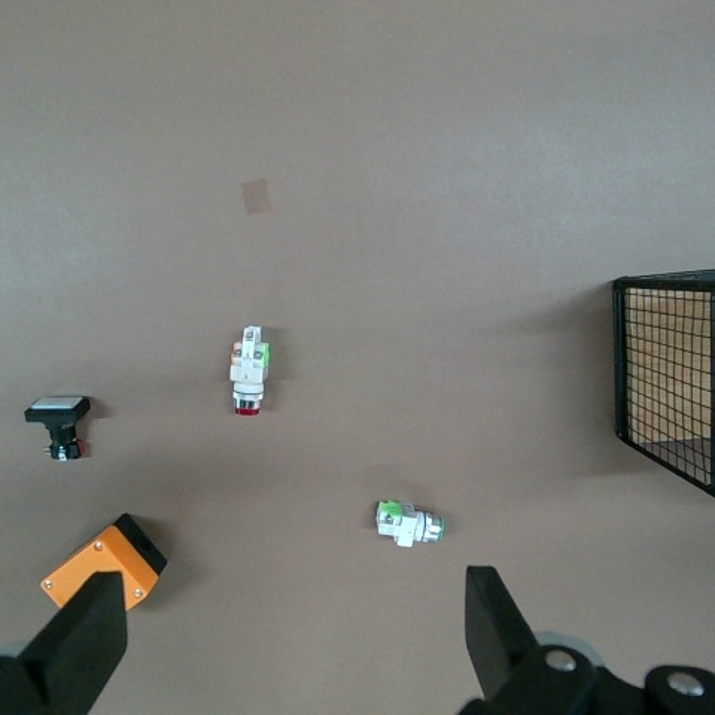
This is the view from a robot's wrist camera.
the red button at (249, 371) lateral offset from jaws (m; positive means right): -0.069
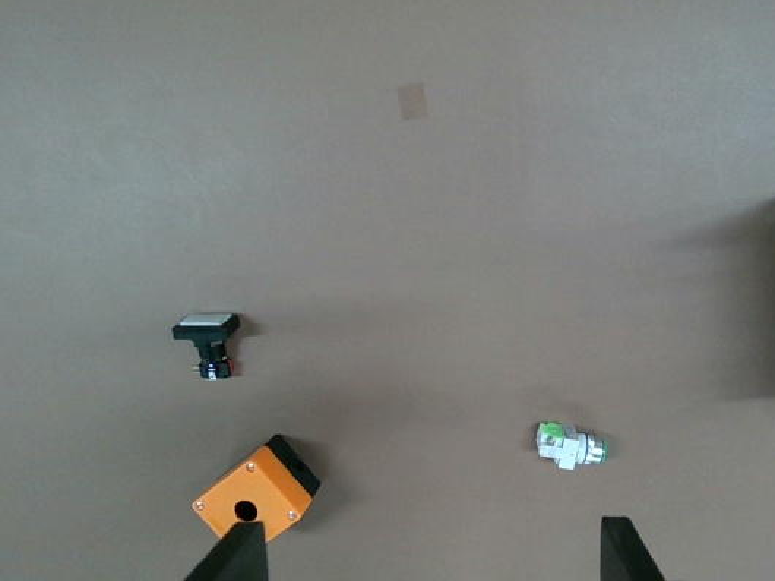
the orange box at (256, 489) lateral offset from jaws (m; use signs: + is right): -0.187
